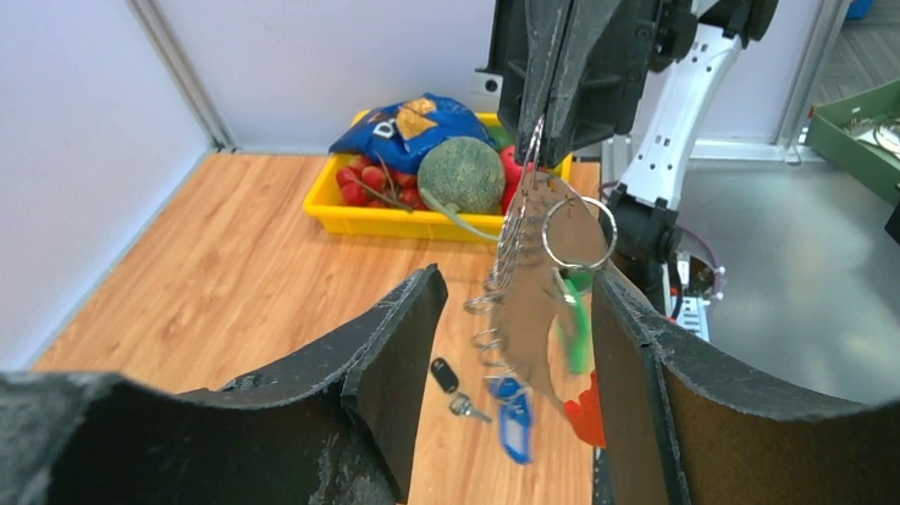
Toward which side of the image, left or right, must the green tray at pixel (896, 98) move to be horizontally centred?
Left.
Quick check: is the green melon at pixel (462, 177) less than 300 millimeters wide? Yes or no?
Yes.
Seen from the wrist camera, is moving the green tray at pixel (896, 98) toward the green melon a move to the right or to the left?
Left.
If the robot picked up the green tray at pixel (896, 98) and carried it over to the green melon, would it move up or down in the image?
Down.
